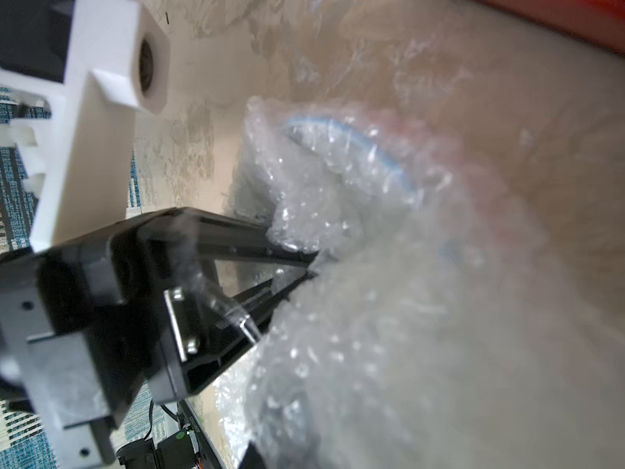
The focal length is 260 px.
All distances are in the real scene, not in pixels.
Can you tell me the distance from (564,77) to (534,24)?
2.0cm

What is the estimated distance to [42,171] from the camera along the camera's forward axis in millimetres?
85

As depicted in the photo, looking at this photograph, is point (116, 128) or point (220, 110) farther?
point (220, 110)

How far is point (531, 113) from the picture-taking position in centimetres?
9.9

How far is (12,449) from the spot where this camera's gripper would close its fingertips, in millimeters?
879

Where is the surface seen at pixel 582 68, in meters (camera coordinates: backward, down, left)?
(-0.090, -0.047, -0.081)

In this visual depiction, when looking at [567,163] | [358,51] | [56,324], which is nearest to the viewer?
[56,324]

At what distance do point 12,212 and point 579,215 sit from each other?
811mm

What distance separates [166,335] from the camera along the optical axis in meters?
0.092

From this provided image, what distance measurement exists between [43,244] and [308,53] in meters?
0.163

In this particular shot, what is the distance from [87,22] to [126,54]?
0.050 ft

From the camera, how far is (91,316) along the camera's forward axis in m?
0.075

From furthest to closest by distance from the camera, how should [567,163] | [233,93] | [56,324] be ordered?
[233,93] → [567,163] → [56,324]

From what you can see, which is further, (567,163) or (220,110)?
(220,110)

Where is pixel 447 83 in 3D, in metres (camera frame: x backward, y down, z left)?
(-0.114, -0.058, -0.054)

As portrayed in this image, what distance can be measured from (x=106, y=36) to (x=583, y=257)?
175 mm

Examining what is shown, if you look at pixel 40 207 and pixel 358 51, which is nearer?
pixel 40 207

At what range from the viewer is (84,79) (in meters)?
0.082

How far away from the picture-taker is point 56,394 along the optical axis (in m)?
0.071

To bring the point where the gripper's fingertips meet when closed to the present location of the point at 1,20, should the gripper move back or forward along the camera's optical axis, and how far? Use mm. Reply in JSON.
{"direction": "back", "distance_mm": 20}

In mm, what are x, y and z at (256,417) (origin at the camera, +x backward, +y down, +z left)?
(-69, 46, 15)

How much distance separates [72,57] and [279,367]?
0.118 meters

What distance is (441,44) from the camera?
113 millimetres

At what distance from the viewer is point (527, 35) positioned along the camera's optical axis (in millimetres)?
96

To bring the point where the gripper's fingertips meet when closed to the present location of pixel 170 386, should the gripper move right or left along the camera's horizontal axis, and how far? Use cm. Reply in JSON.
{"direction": "left", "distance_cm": 4.4}

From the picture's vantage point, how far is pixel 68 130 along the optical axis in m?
0.081

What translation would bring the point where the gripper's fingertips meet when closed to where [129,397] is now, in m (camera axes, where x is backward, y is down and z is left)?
(0.008, 0.004, 0.055)
